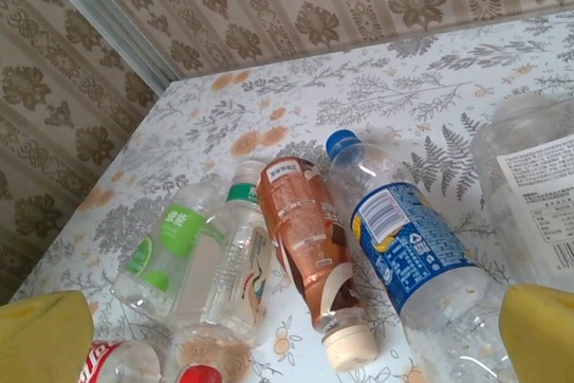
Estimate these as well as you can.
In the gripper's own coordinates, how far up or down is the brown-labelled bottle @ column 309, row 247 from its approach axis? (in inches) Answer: down 4.5
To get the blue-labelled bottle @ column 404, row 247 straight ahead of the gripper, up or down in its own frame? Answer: down
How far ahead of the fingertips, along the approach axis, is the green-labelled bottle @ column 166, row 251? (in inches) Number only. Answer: 8.7
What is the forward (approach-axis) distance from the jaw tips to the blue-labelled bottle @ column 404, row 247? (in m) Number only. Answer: 0.128
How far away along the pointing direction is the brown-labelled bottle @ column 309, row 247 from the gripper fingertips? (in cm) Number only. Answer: 16.7
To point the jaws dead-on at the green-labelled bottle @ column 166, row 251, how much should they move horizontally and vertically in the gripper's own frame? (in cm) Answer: left 10.8, then down 16.1
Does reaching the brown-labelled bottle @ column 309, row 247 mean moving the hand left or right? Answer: right
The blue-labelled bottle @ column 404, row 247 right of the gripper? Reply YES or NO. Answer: YES
